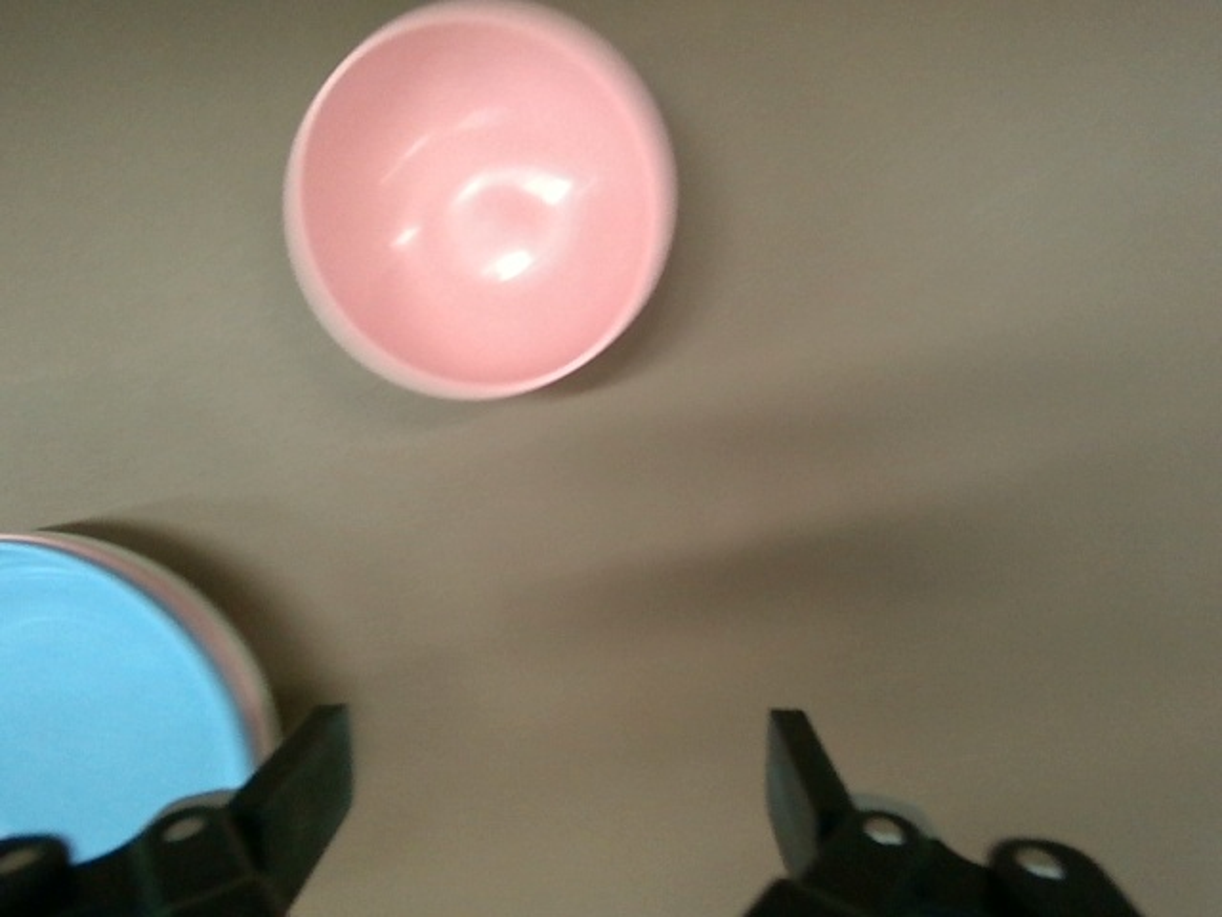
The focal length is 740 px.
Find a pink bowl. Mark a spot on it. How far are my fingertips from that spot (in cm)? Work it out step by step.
Where the fingertips would meet: at (567, 730), depth ≈ 16.4 cm
Pink bowl: at (482, 176), depth ≈ 30.3 cm
Forward = object depth - fingertip depth = 30.3 - 16.4 = 13.9 cm
Right of the fingertips ≈ -4.4 cm
Down from the fingertips ≈ -17.7 cm
Total distance = √(forward² + right² + down²) = √(13.9² + (-4.4)² + (-17.7)²) = 22.9 cm
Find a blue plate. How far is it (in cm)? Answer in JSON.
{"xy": [121, 721], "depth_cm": 33.3}
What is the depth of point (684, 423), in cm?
32.7
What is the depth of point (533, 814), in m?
0.350
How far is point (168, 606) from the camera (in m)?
0.292
